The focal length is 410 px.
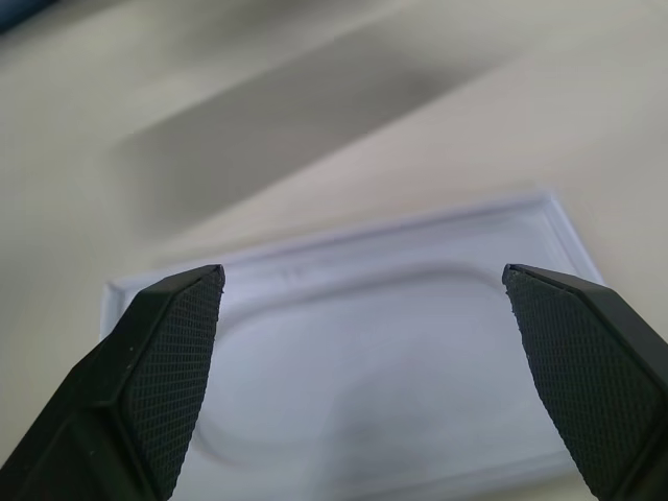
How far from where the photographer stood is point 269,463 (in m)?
0.13

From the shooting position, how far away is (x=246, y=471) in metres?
0.13

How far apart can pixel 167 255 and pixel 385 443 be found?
0.12 meters

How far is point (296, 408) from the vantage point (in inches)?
5.45

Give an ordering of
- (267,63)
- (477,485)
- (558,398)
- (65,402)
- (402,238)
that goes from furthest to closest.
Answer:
(267,63), (402,238), (477,485), (558,398), (65,402)

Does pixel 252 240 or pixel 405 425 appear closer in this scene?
pixel 405 425

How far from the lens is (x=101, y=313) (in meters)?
0.17

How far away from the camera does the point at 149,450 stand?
0.06 metres

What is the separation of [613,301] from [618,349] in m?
0.01

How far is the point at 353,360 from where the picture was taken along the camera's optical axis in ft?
0.47

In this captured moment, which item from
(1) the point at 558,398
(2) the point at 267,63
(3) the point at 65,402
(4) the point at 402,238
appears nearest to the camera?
(3) the point at 65,402

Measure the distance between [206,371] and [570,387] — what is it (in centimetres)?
7.1

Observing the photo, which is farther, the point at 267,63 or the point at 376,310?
the point at 267,63

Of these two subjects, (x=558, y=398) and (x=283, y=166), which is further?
(x=283, y=166)

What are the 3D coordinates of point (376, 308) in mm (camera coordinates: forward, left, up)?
(154, -18, -22)

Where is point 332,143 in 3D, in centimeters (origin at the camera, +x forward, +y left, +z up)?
(20.4, -0.2, 5.3)

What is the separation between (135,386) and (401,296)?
0.364 ft

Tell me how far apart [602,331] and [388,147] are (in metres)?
0.15

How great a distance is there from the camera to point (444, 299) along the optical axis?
15.2 centimetres

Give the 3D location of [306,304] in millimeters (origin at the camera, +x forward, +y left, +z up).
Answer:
(159, 9, -21)

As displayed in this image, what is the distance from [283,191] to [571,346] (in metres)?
0.14

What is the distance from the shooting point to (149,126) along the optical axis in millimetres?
227

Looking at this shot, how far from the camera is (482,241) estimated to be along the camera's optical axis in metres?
0.16
